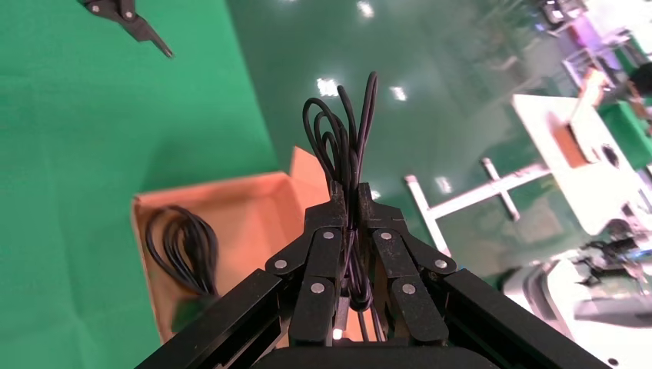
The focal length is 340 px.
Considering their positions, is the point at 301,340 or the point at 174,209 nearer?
the point at 301,340

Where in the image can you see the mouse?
(346, 131)

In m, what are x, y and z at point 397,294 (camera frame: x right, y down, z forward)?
(0.017, 0.027, 0.084)

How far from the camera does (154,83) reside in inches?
16.89

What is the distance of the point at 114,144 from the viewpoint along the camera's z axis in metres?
0.37

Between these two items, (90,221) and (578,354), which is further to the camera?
(90,221)

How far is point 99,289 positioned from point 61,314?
3.2 centimetres

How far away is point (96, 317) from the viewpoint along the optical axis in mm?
302

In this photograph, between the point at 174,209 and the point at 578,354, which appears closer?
the point at 578,354

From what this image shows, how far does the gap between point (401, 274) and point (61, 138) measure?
39.1 cm

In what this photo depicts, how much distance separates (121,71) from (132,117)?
0.06 meters

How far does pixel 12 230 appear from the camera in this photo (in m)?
0.29

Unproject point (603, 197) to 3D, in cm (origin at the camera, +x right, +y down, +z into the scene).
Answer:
(108.9, 3.6, 131.5)

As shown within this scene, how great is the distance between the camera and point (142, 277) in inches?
13.25

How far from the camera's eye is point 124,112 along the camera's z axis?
390 millimetres

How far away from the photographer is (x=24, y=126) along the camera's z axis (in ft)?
1.07

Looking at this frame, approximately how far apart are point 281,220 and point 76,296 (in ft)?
0.75

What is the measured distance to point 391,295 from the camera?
0.288ft
